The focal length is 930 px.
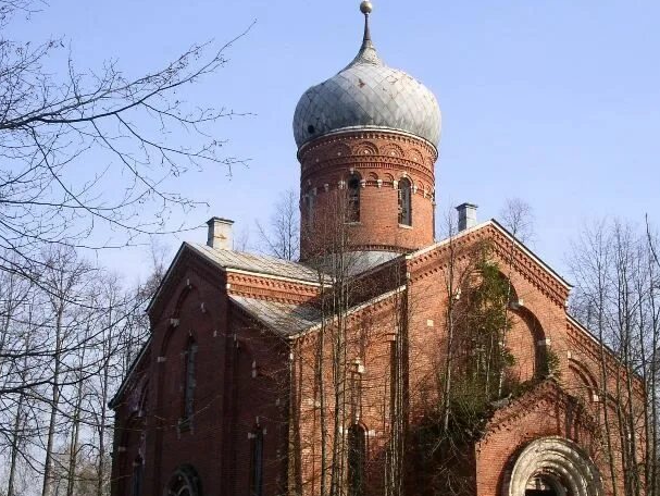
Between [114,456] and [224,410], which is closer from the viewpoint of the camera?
[224,410]

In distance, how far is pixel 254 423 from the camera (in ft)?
63.1

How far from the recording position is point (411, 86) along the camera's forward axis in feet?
87.0

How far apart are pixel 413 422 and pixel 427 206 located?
799 centimetres

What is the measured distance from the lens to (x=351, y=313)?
19487 millimetres

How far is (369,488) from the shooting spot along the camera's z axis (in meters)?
18.8

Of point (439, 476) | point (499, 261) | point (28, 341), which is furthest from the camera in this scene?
point (499, 261)

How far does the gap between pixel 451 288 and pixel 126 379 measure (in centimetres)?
947

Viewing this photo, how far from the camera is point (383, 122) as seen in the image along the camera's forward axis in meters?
25.8

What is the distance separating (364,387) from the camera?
19.4 meters

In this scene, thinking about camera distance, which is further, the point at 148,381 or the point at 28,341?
the point at 148,381

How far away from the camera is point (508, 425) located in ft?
60.6

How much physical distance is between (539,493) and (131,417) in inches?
421

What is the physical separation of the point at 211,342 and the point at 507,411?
7.04 metres

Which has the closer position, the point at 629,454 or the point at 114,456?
the point at 629,454

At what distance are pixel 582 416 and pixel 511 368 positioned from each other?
2.40 meters

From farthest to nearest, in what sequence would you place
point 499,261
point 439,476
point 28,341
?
point 499,261 > point 439,476 > point 28,341

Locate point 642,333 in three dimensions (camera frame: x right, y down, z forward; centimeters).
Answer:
(717, 196, 2121)

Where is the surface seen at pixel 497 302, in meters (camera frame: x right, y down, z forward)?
(3.89, 1.28, 21.51)

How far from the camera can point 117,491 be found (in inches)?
969

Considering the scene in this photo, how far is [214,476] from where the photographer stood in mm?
19767

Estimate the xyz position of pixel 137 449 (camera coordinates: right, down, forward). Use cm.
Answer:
(-500, 524, 2417)

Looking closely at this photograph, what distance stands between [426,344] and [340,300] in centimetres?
265
